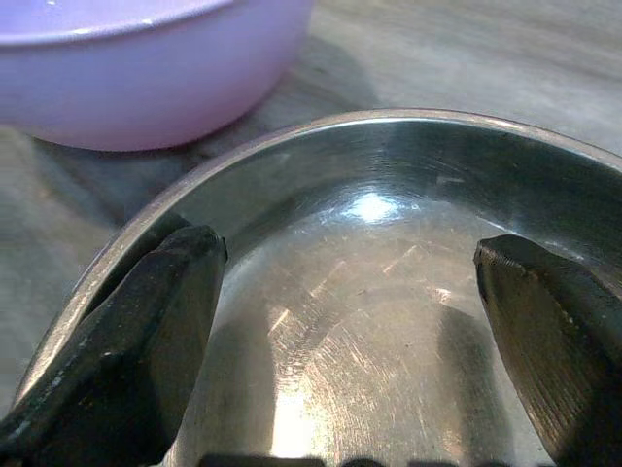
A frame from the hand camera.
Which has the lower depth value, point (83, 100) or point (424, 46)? point (83, 100)
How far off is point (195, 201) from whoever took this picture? 10.4 centimeters
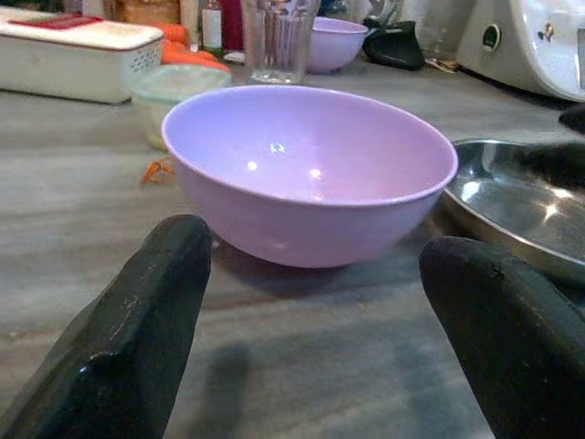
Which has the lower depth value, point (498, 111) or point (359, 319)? point (359, 319)
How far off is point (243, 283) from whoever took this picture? 17.7 centimeters
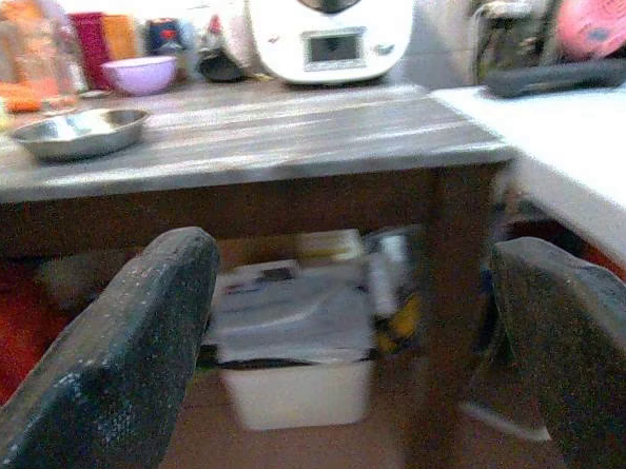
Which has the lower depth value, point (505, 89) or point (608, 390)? point (608, 390)
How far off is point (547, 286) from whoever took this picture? 8.0 centimeters
